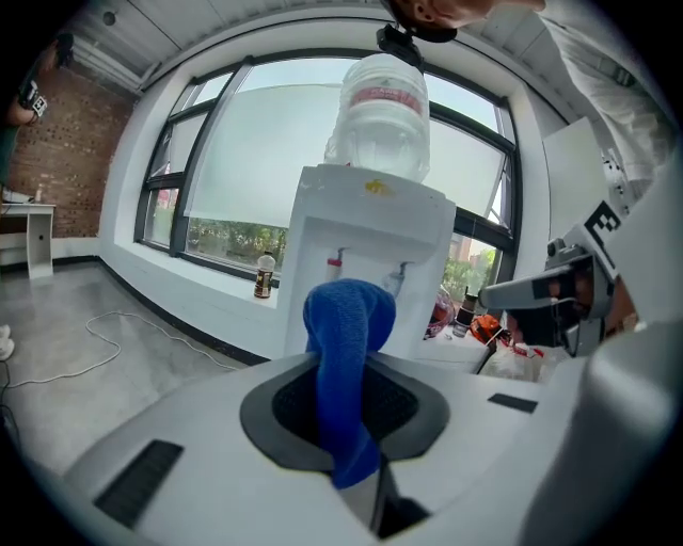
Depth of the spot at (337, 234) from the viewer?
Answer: Roughly 26.7 cm from the viewpoint.
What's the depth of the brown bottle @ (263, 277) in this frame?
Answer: Approximately 70.3 cm.
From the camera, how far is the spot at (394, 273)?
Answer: About 27.7 cm from the camera.
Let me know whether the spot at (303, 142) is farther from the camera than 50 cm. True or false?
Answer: true
